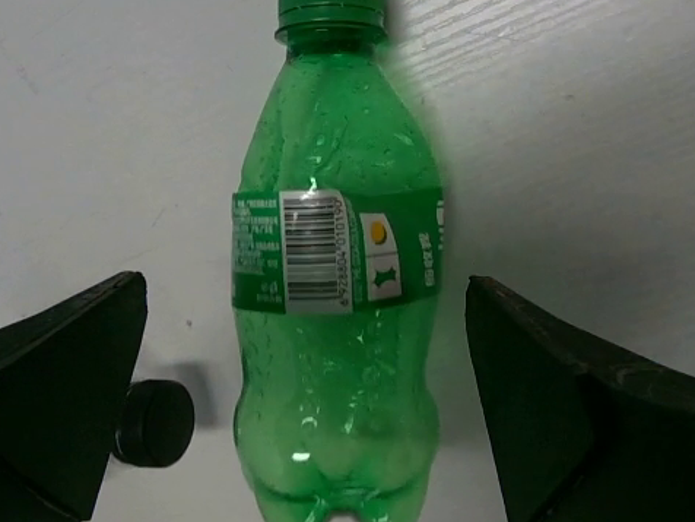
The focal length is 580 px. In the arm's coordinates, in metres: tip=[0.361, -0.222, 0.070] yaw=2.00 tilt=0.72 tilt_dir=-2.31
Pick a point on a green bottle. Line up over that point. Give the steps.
Green bottle: at (339, 206)
Going straight down, the gripper lands at: (302, 288)
Gap right in the picture ≈ 0.010 m
Gap up in the picture ≈ 0.023 m
Picture right, in the arm's axes = (cos(yaw), sin(yaw)) = (cos(2.00), sin(2.00)) = (-0.416, 0.909)
Picture up, in the arm's axes = (-sin(yaw), cos(yaw)) = (-0.909, -0.416)
Move = gap right × picture right + gap up × picture up = 0.010 × (-0.416, 0.909) + 0.023 × (-0.909, -0.416) = (-0.025, 0.000) m
New position = tip + move = (0.361, -0.222) + (-0.025, 0.000) = (0.336, -0.222) m
Length of the move = √((-0.025)² + 0.000²) = 0.025 m
Lined up already (within 0.02 m)? 0.025 ≥ 0.02, so no
